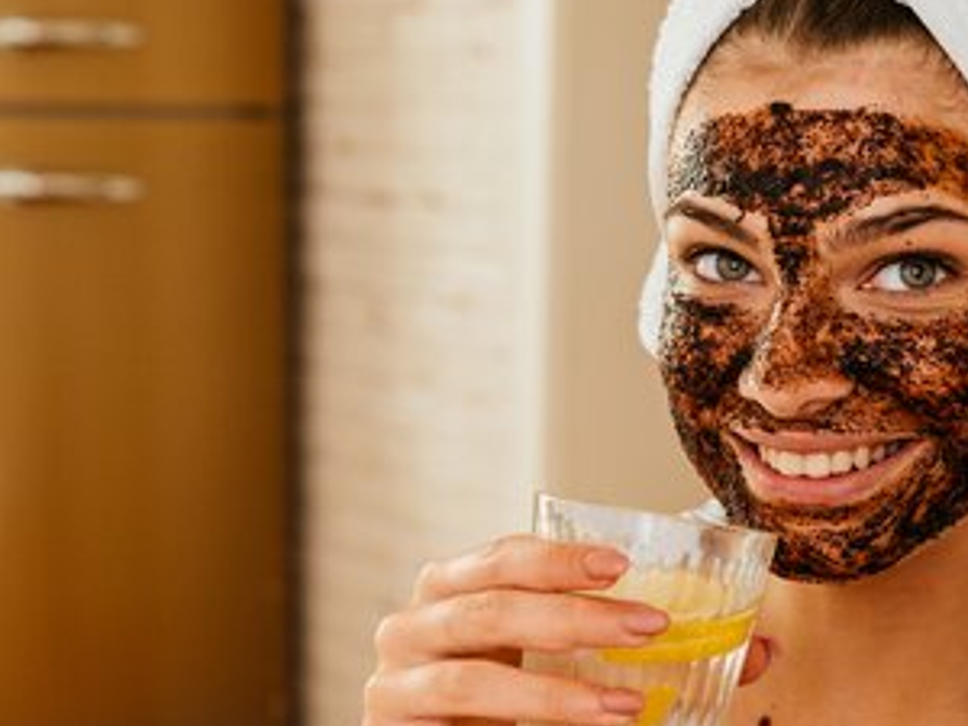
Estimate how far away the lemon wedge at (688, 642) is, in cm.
98.9
